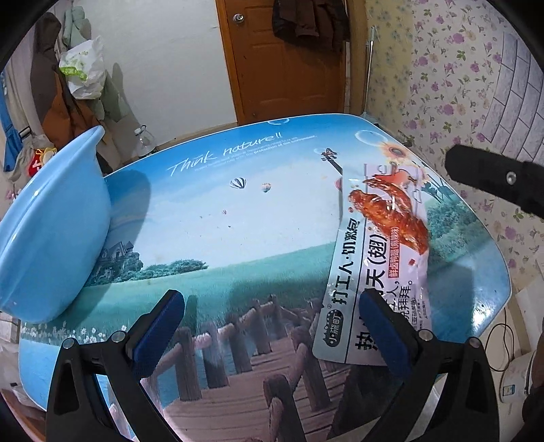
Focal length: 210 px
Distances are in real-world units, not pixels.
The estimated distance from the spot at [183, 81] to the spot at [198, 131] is 16.7 inches.
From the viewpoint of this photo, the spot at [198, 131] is 55.1 inches away.
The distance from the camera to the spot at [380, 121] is 48.3 inches.
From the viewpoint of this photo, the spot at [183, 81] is 41.9 inches away.
